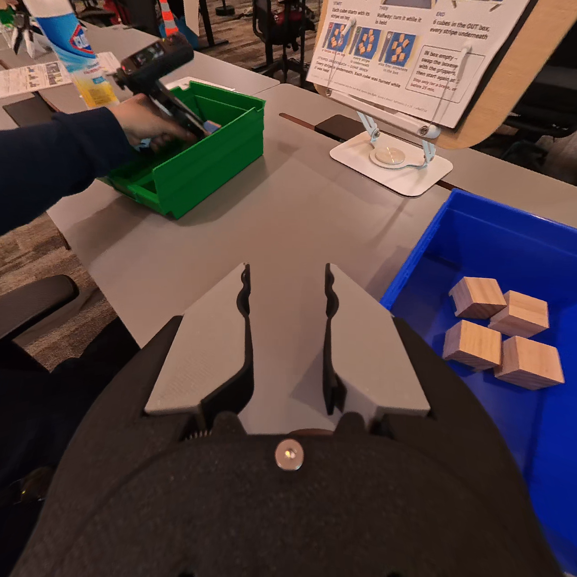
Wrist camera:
What's the camera's distance to point (x=378, y=233)? Reply in plain English. -> The distance between the lens and point (x=378, y=233) is 41 cm.
Guess how far point (x=523, y=59) is from the lens. Reply in plain English. -> From where the picture was taken, point (x=523, y=59) is about 27 cm away.
please estimate depth for point (x=97, y=323)
Reply in plain English. -> Point (x=97, y=323) sits 117 cm from the camera.
For the log: distance between point (x=378, y=233) and point (x=244, y=10)? Reply in plain English. -> A straight line from point (x=378, y=233) to point (x=244, y=10) would be 676 cm long.
the depth at point (x=349, y=35)? Reply in plain English. -> In camera coordinates, point (x=349, y=35) has a depth of 38 cm.
